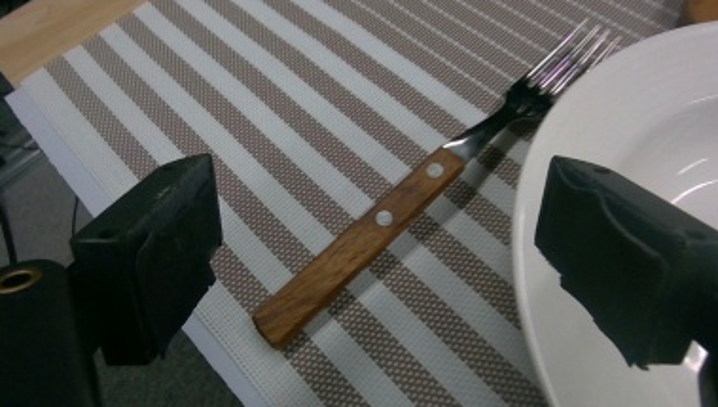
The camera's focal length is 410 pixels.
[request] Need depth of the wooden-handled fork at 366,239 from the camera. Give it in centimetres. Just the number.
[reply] 16.0
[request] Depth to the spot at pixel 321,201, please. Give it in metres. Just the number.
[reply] 0.177
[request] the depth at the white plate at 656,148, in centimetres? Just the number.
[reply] 15.6
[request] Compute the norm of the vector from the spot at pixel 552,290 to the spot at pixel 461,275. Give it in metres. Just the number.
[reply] 0.038
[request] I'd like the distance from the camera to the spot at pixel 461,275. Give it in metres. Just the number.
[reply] 0.160
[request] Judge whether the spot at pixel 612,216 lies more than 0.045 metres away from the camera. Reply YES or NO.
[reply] YES
